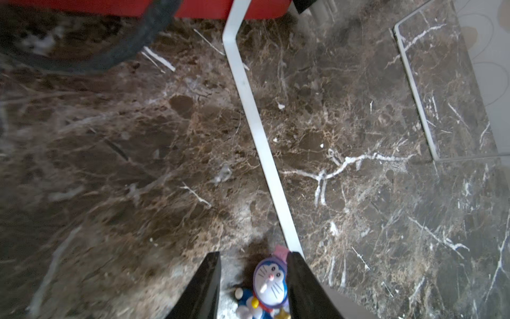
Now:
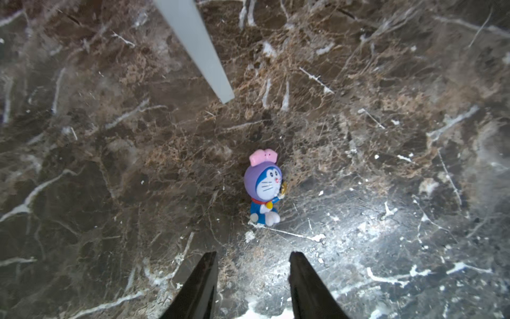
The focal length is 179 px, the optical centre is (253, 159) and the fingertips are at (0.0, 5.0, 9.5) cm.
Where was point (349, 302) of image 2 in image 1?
out of view
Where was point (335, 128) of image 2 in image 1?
[370, 300]
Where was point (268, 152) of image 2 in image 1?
out of view
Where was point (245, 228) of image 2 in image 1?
out of view
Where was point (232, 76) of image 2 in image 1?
[307, 252]
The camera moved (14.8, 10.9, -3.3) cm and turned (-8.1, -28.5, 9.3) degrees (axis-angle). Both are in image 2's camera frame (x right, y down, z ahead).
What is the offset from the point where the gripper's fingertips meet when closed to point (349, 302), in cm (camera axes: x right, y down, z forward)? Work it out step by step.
Same point in image 1: out of view, so can't triangulate
Depth by eye ≈ 14.3 cm
Right of the camera ≈ 7.7 cm
Down from the camera ≈ 10.7 cm
Offset = (right, down, depth) - fingertips = (7.7, 10.7, 14.3) - (0.0, 5.0, 9.5) = (7.7, 5.7, 4.8) cm
Would closing now pinch that exact spot? no
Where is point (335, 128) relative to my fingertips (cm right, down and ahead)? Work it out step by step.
Same point in image 1: (370, 300)
Lens distortion: small
Without the rotation = (370, 300) rotated by (8.1, 28.5, -9.3) degrees = (589, 307)
Shift in x = 589 - 335 = 254 px
Pixels from centre = 589 - 253 = 336 px
Depth = (focal length · move right - pixels from centre · move ahead) / shift = (179 · 14.8 - 336 · (-3.3)) / 254 = (2649.2 - (-1108.8)) / 254 = 3758 / 254 = 14.8 cm
Right of the camera ≈ 6.8 cm
Down from the camera ≈ -2.4 cm
Offset = (right, down, depth) - fingertips = (6.8, -2.4, 14.8) - (0.0, 5.0, 9.5) = (6.8, -7.4, 5.3) cm
Would closing now pinch that exact spot? no
